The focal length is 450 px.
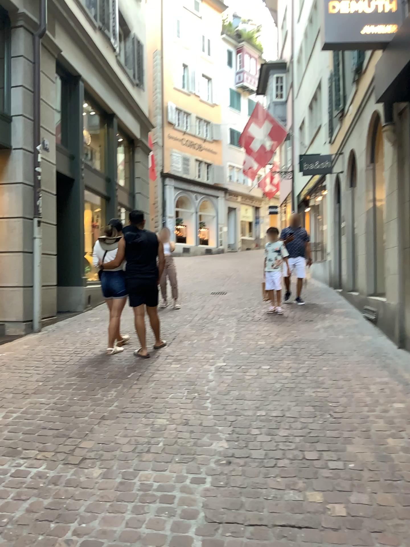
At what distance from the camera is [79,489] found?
2371 mm

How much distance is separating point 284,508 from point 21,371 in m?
3.09

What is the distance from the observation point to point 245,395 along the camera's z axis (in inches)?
145

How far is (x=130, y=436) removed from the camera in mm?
2982

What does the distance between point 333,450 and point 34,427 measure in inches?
78.6

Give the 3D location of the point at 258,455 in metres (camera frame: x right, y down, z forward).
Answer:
(0.32, 1.11, 2.69)

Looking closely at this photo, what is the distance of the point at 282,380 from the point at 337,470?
5.06 ft

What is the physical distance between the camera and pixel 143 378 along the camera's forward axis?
421cm

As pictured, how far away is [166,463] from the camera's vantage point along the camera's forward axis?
2.61 meters

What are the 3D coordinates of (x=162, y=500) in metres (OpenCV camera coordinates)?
(-0.21, 1.16, 2.26)

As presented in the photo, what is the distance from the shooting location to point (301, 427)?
3057mm

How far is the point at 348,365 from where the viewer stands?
441 cm

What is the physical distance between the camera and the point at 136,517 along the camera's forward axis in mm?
2131

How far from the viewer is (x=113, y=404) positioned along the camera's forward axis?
356 centimetres

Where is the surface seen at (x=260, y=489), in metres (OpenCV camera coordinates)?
(0.29, 1.14, 2.34)
